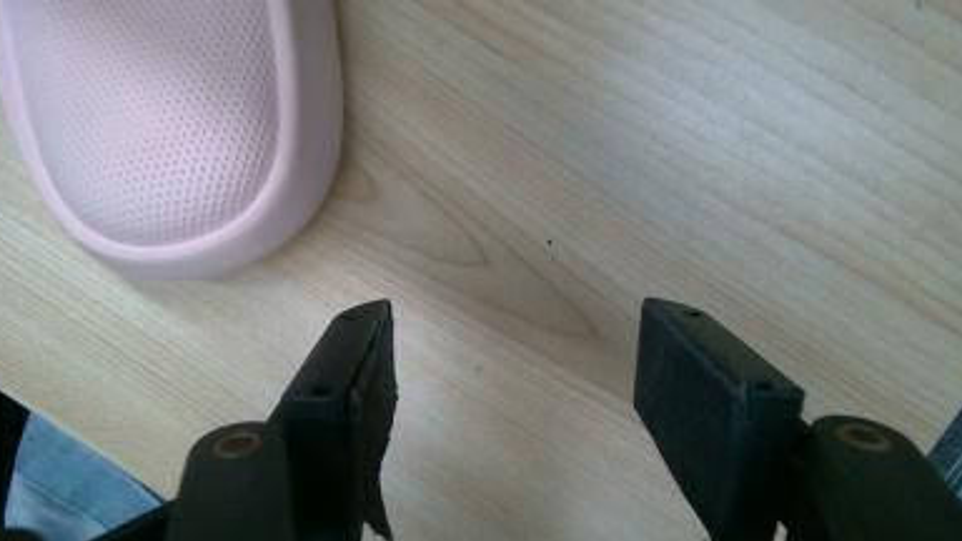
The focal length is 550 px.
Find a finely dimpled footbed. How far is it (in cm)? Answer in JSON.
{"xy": [156, 113], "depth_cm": 13.4}
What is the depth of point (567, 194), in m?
0.162
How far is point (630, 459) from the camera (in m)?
0.165
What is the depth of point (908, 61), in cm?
15.4
